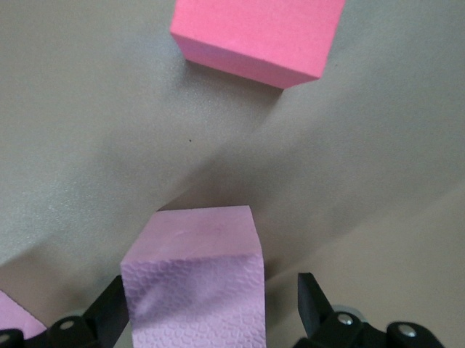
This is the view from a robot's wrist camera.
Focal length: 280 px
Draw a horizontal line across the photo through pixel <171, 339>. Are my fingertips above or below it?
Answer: above
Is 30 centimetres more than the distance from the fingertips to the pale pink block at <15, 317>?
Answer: yes
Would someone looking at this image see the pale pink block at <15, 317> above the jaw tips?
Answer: no
